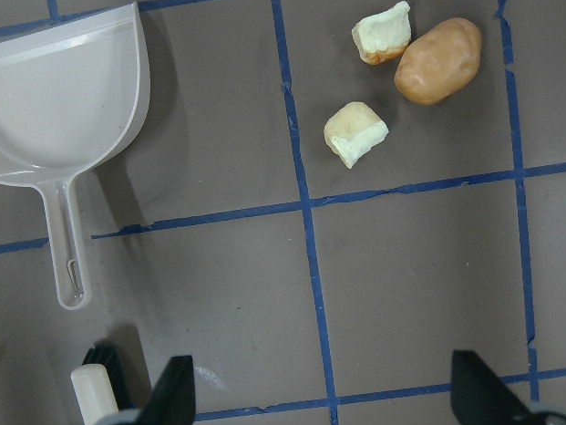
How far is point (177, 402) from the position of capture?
0.405 feet

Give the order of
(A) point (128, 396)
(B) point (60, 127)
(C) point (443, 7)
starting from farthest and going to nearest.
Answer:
(A) point (128, 396) > (B) point (60, 127) > (C) point (443, 7)

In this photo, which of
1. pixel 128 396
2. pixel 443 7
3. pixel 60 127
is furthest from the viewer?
pixel 128 396

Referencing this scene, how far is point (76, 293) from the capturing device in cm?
41.2

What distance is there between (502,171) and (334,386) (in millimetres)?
312

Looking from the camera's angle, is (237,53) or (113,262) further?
(113,262)

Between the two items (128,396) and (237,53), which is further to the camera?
(128,396)

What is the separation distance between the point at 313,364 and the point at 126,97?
14.66 inches

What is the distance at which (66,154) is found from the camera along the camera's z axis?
1.578 feet

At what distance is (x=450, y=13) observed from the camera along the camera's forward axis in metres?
0.446

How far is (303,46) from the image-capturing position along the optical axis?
45.7 cm

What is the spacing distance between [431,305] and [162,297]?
0.312 metres

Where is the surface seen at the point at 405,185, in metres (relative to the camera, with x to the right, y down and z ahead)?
(0.136, -0.030, 0.470)

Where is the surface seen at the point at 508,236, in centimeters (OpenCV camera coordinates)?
(25.2, 2.7, 47.2)

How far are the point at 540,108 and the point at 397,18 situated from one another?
0.610 ft

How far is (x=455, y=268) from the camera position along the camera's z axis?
1.573 ft

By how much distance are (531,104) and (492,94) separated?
0.044 m

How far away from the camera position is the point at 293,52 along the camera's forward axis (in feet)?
1.503

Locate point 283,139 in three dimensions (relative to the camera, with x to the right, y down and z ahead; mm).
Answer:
(0, -81, 470)

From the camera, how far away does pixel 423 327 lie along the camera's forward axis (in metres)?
0.490

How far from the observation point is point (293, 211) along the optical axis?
479mm

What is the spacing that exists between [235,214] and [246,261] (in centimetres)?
5.5
